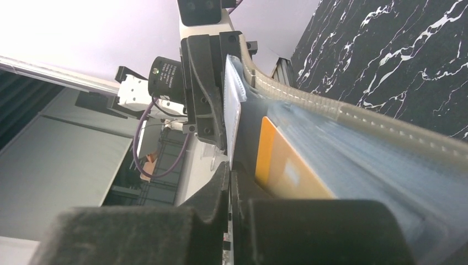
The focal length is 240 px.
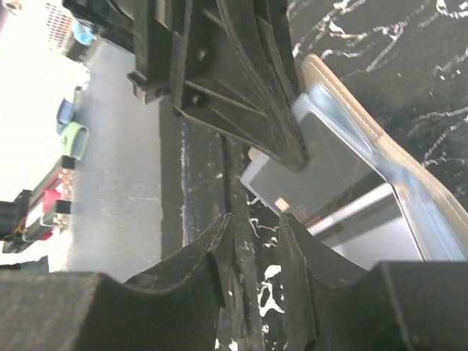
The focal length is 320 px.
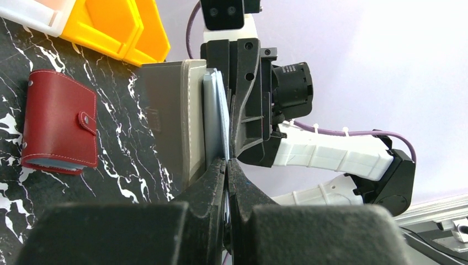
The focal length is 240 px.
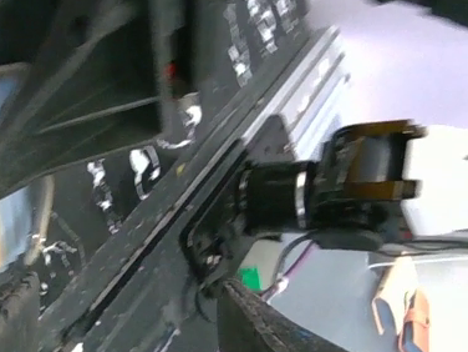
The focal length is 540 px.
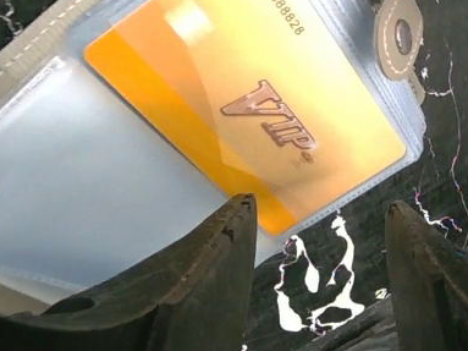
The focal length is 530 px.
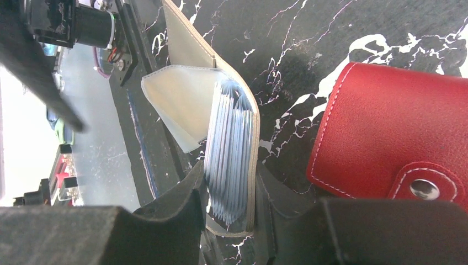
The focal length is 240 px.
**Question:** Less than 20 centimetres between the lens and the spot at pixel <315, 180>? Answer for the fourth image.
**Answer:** No

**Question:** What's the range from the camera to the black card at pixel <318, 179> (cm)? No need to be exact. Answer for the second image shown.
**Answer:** 18

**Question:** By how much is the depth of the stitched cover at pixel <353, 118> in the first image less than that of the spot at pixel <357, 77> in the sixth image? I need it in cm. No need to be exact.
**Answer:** 3

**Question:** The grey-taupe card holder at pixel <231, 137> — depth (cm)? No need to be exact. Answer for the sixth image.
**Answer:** 12

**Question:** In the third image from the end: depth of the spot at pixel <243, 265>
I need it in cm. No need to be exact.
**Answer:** 49

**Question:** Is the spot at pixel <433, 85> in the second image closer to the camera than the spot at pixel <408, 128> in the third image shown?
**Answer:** Yes

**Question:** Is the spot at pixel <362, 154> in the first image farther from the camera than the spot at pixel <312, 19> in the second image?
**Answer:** No

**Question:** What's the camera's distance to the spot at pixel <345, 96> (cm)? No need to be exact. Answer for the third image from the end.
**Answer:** 72

